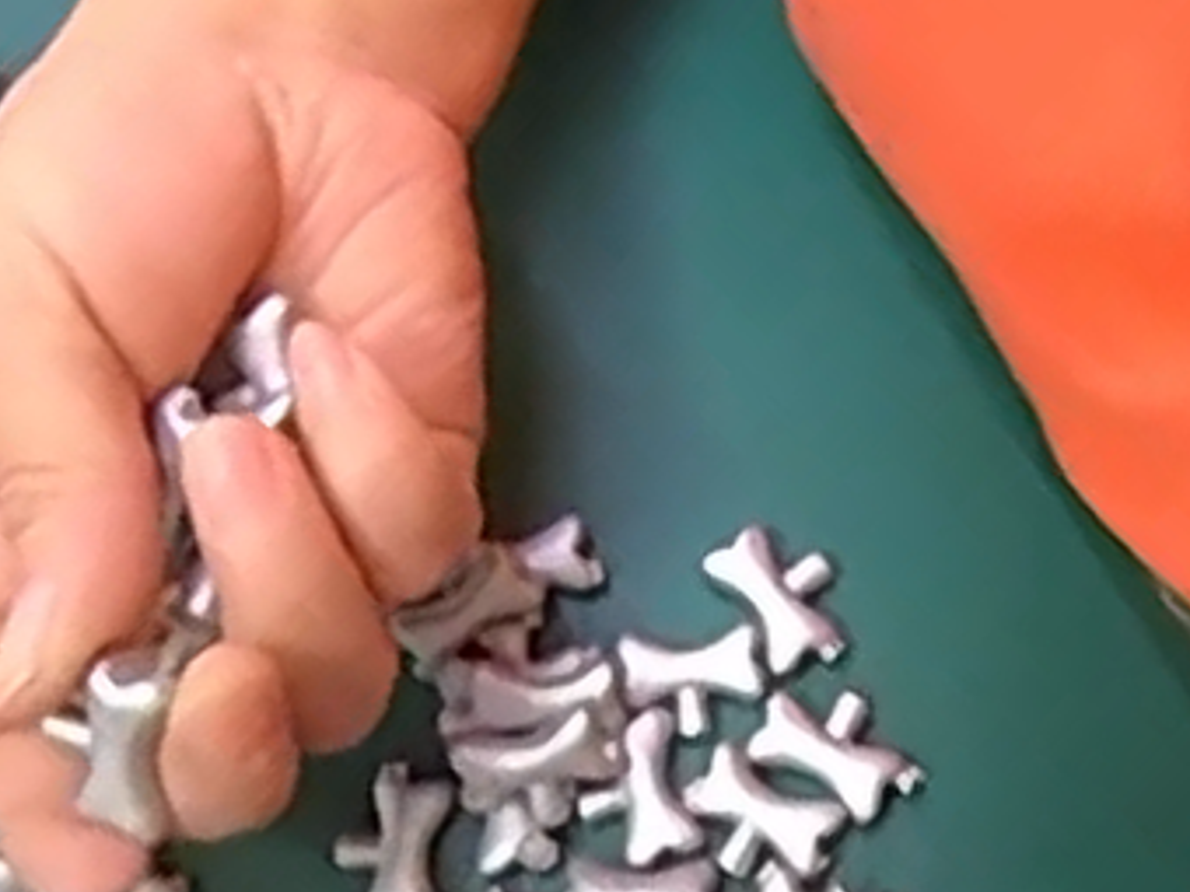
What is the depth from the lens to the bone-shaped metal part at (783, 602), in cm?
31.9
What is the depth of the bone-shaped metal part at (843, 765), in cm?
31.2
